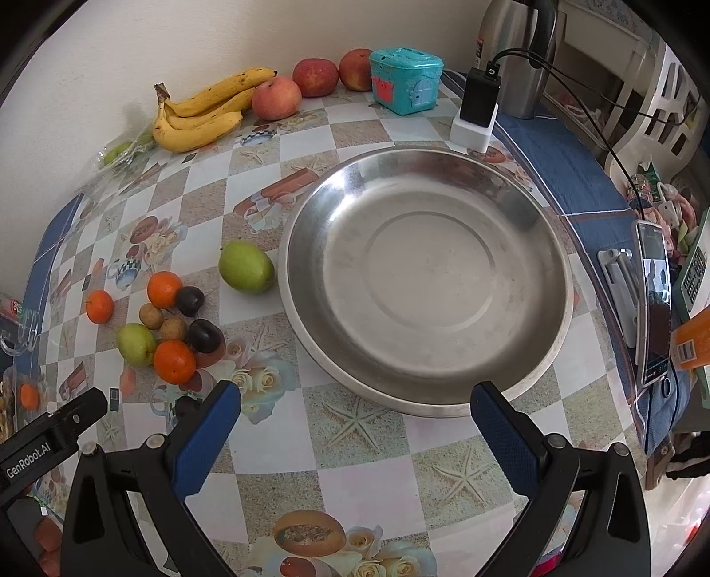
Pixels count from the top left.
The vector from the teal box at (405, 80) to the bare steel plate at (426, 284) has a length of 260 millimeters.
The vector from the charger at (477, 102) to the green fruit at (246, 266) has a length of 291 millimeters.
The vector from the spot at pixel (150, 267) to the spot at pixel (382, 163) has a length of 270 millimeters.
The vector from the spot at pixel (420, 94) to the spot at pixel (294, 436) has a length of 399 millimeters.
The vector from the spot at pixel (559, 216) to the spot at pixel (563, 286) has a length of 118 millimeters.
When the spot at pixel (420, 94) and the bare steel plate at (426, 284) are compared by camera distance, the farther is the spot at pixel (420, 94).
